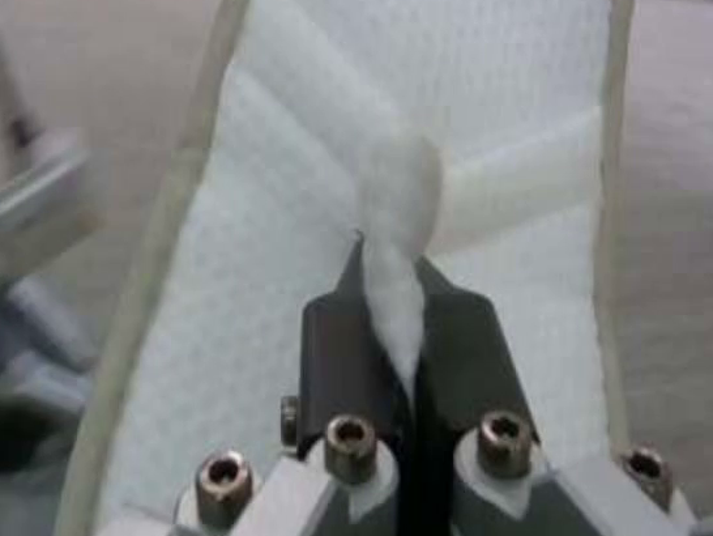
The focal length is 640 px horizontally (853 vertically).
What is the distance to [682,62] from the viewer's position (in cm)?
216.5

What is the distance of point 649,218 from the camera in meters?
1.280

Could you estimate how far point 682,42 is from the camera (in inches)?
93.55

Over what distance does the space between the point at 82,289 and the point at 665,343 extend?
86.6cm

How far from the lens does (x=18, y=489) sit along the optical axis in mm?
205

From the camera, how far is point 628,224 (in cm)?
124.3

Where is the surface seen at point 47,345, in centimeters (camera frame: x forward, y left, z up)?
(21.9, 11.1, -2.1)

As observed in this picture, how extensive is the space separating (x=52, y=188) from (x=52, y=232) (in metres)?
0.013

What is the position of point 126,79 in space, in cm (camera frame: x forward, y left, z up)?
(137.9, 51.7, 31.7)

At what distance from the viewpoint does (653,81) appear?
1949 mm

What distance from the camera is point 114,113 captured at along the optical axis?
1.256 meters

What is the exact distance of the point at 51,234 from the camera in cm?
21.6

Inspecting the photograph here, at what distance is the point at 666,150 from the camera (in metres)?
1.555

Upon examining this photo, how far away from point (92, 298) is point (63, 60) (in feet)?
2.492

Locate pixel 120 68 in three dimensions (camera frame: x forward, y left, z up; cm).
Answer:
(142.3, 54.6, 34.5)
